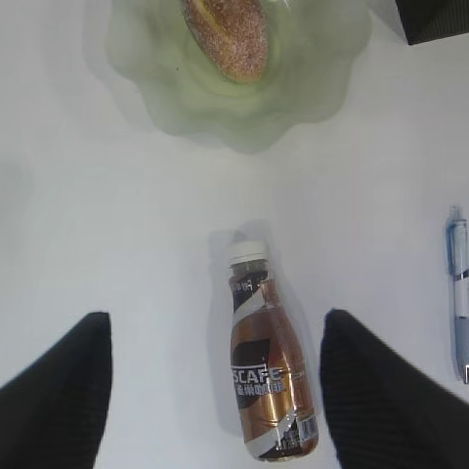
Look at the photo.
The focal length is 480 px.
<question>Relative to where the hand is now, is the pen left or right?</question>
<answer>right</answer>
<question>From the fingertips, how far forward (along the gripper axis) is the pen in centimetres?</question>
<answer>27</answer>
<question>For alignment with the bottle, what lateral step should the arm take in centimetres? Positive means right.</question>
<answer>+4</answer>
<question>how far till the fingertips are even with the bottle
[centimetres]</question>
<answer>19</answer>
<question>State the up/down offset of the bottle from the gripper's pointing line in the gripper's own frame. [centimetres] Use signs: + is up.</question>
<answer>-17</answer>
